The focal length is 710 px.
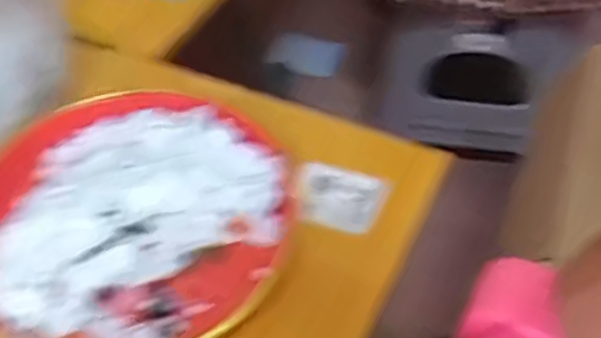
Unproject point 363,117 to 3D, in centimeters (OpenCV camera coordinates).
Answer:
(9.5, -7.7, 106.5)

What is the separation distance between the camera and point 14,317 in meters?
0.413

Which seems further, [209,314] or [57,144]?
[57,144]

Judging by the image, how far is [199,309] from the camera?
426 millimetres

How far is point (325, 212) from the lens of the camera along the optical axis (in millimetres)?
472

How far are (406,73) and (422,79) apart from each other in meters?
0.023

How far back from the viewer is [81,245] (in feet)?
1.460

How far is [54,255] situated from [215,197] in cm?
10.7

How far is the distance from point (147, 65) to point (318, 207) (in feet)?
0.636

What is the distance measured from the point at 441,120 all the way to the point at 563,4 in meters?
0.243

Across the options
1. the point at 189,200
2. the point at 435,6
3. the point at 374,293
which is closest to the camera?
the point at 374,293

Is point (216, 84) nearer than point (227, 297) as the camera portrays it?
No

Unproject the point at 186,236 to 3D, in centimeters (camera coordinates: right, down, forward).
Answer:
(-7.3, 4.4, 45.4)

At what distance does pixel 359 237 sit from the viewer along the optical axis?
457 millimetres

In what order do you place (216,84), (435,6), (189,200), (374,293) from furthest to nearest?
1. (435,6)
2. (216,84)
3. (189,200)
4. (374,293)

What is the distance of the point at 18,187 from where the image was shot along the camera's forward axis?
1.556 ft

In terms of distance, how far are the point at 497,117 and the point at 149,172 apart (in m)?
0.628

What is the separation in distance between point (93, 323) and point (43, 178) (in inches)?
4.80

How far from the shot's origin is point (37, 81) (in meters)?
0.495

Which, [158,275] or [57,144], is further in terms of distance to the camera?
[57,144]

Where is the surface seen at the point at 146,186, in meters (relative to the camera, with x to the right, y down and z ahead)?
(-0.103, 0.012, 0.470)

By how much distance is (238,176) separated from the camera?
47.5 centimetres

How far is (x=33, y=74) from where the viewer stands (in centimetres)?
49.5
